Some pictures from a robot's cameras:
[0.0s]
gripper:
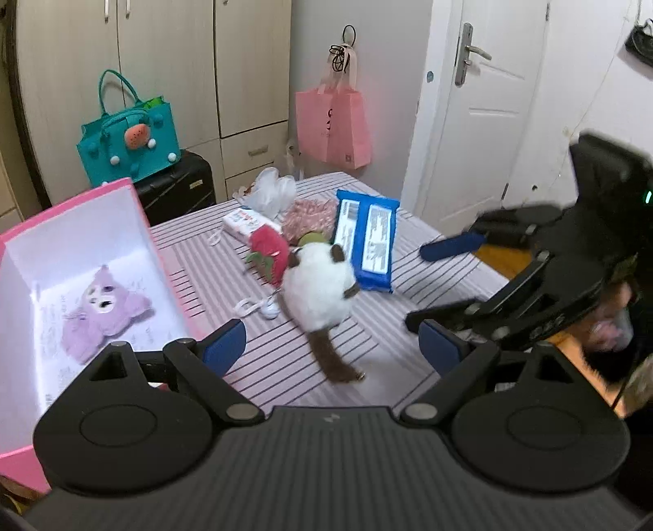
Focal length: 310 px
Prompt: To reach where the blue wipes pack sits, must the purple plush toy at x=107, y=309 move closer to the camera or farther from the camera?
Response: farther

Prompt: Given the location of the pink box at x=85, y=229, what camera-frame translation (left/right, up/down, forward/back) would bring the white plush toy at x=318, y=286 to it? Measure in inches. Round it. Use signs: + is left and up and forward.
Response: 12, 2, 1

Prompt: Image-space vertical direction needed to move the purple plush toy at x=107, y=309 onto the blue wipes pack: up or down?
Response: up

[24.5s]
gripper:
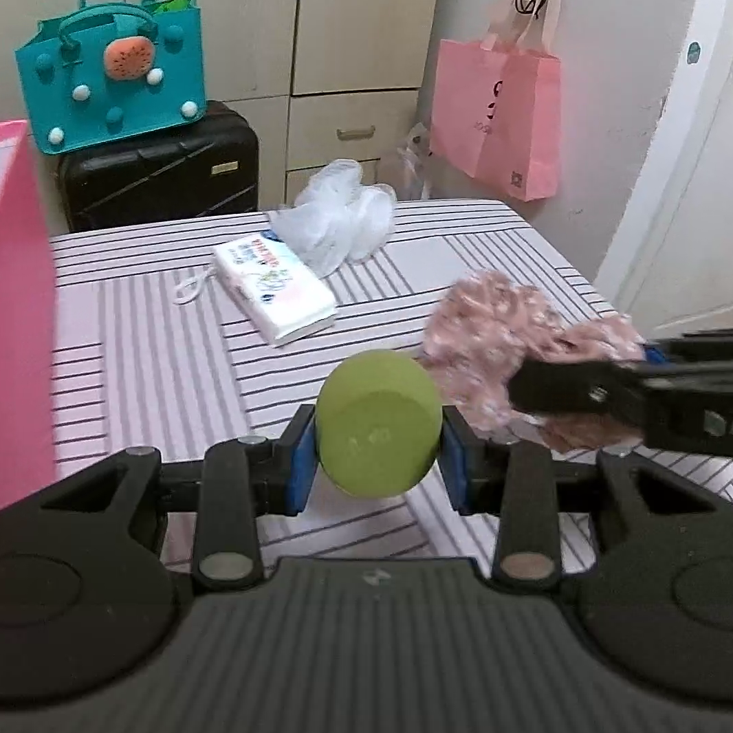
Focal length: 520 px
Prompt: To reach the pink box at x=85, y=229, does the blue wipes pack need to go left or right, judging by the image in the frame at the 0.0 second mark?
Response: left

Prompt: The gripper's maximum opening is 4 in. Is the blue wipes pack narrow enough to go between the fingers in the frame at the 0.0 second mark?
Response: Yep.

